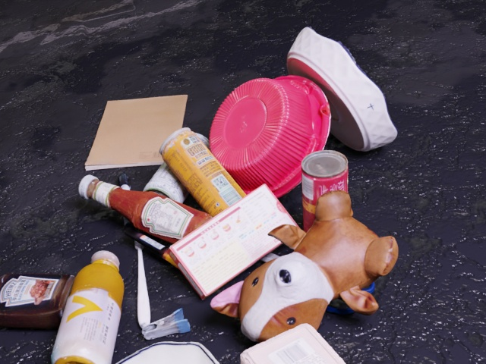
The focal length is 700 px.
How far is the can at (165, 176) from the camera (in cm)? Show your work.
Opposite edges: (191, 130), (162, 194)
Actual span across the view ≈ 10.3 cm
Span in pixels = √((191 − 162)² + (194 − 130)²) = 70 px
Distance from the camera = focal length × actual span / span in pixels = 700 × 10.3 / 70 = 103.0 cm
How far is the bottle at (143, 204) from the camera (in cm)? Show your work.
Opposite edges: (79, 182), (195, 229)
Actual span across the view ≈ 17.2 cm
Span in pixels = √((195 − 79)² + (229 − 182)²) = 125 px
Distance from the camera = focal length × actual span / span in pixels = 700 × 17.2 / 125 = 96.3 cm
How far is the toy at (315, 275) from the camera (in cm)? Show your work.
Opposite edges: (364, 224), (253, 342)
Actual span across the view ≈ 17.9 cm
Span in pixels = √((364 − 253)² + (342 − 224)²) = 162 px
Distance from the camera = focal length × actual span / span in pixels = 700 × 17.9 / 162 = 77.3 cm
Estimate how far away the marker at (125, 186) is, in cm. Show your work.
Opposite edges: (123, 172), (129, 226)
Actual span across the view ≈ 8.1 cm
Span in pixels = √((129 − 123)² + (226 − 172)²) = 54 px
Distance from the camera = focal length × actual span / span in pixels = 700 × 8.1 / 54 = 105.0 cm
